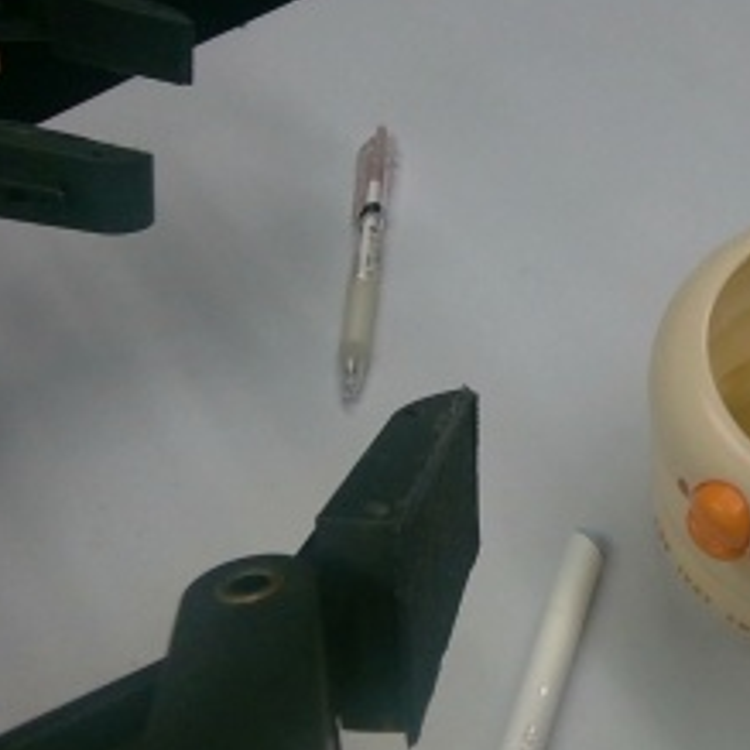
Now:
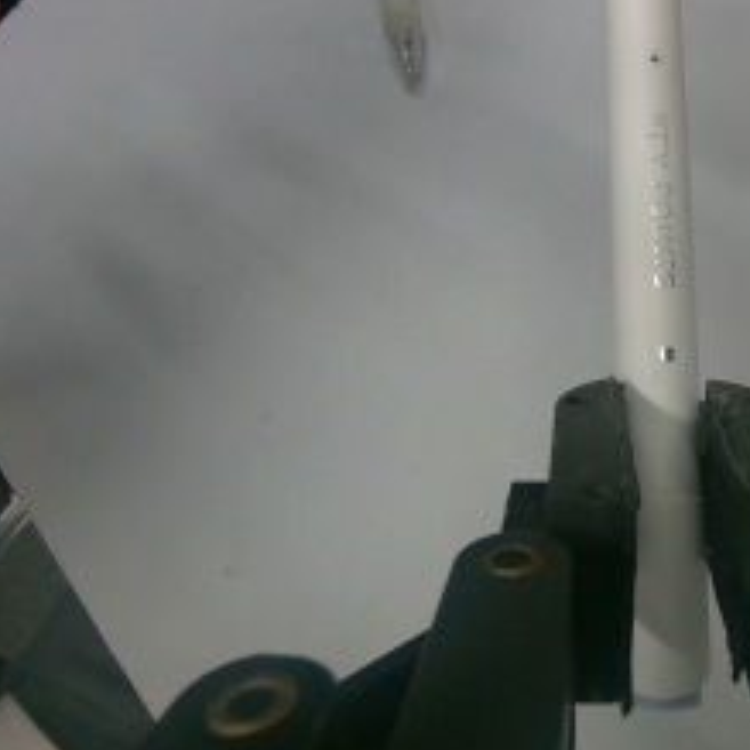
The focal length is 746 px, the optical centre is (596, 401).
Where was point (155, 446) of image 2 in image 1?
[25, 656]
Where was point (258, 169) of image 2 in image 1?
[197, 420]
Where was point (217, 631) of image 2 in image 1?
out of view
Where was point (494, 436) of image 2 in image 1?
out of view
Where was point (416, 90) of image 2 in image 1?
[348, 409]
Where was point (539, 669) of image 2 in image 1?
on the gripper
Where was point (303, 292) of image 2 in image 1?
[202, 558]
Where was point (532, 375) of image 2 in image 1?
hidden
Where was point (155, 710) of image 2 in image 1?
out of view
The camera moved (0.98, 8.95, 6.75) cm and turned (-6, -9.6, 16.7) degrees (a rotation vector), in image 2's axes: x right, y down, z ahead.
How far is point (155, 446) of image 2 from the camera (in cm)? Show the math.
Match in image 1: (25, 656)
Lens distortion: small
Corrected for the turn = (25, 656) rotated by (6, 9.6, -16.7) degrees = (288, 669)
Disparity in y = 669 - 446 = 223 px
Pixels from centre = 669 - 401 = 268 px
Depth = (focal length × move down - pixels from centre × move ahead) / disparity = (746 × 8.95 - 268 × 6.75) / 223 = (6676.7 - 1809) / 223 = 4867.7 / 223 = 21.8 cm
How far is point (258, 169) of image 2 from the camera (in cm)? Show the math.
Match in image 1: (197, 420)
Lens distortion: small
Corrected for the turn = (197, 420) rotated by (6, 9.6, -16.7) degrees = (355, 433)
Disparity in y = 433 - 169 = 264 px
Pixels from centre = 433 - 401 = 32 px
Depth = (focal length × move down - pixels from centre × move ahead) / disparity = (746 × 8.95 - 32 × 6.75) / 264 = (6676.7 - 216) / 264 = 6460.7 / 264 = 24.5 cm
